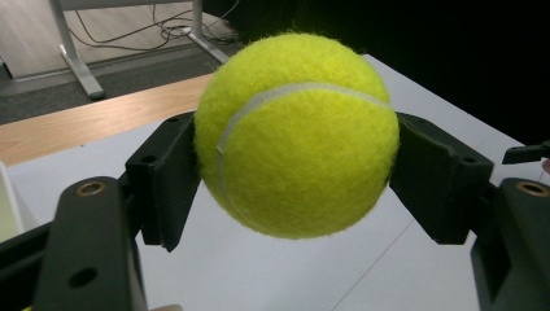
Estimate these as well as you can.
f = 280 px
So how far away from us is the spot at pixel (278,51) in this picture?

approximately 0.084 m

The spot at pixel (422,217) is how far from the camera?

approximately 0.090 m

If I'm looking through this camera, how far away is the spot at pixel (401,88)?

approximately 0.573 m

If you measured straight from the spot at pixel (401,88) to the spot at pixel (278,51) with a ruler, what would you get?

approximately 0.563 m

